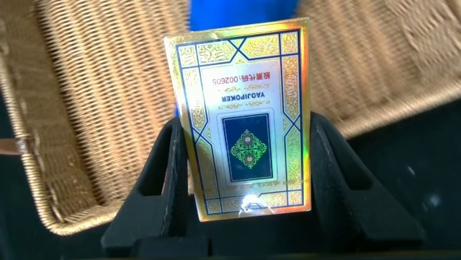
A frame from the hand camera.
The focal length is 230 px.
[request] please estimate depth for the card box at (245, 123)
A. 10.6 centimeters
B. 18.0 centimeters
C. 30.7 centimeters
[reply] A
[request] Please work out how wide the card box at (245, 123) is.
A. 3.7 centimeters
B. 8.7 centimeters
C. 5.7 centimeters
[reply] C
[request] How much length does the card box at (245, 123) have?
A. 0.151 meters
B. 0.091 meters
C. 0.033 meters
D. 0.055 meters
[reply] B
